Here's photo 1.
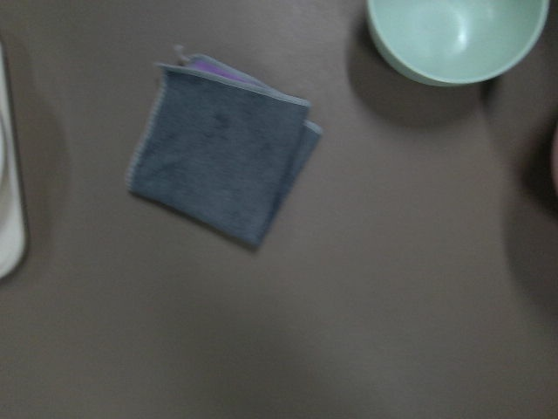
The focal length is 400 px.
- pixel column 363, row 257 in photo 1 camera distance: 34.2 centimeters
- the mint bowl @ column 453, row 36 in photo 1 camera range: 33.2 centimeters
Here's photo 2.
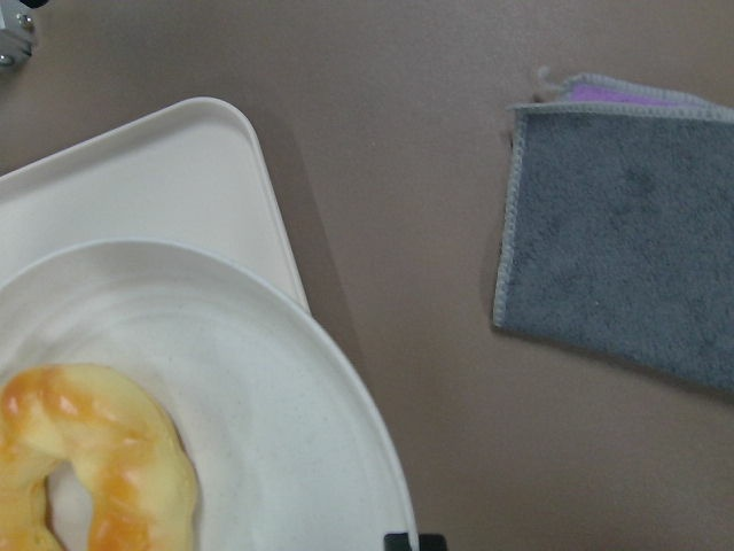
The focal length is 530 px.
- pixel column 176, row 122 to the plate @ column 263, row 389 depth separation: 9.4 centimeters
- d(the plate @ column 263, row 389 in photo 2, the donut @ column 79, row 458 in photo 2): 7.7 centimeters
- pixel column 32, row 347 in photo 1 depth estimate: 33.6 centimeters
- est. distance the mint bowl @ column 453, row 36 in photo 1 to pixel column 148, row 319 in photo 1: 34.5 centimeters
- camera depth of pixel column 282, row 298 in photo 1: 34.0 centimeters
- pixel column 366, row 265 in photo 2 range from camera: 28.2 centimeters
